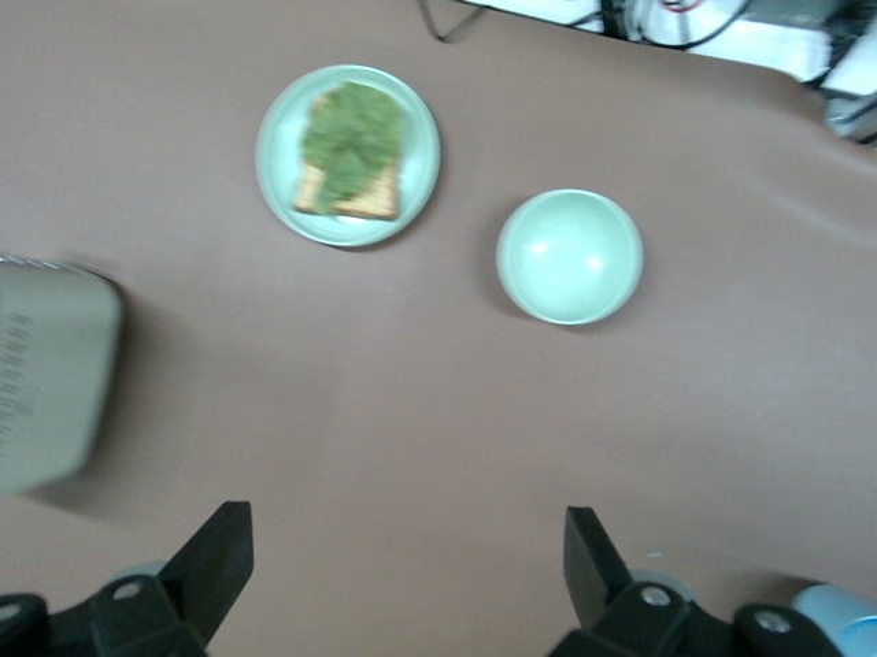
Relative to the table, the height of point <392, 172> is 2.6 centimetres.
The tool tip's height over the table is 43.1 centimetres.
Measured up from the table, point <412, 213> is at 1.8 centimetres.
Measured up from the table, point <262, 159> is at 2.8 centimetres.
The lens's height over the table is 59.3 centimetres.
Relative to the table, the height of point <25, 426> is 11.3 centimetres.
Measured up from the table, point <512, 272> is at 3.3 centimetres.
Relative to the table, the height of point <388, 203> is 2.4 centimetres.
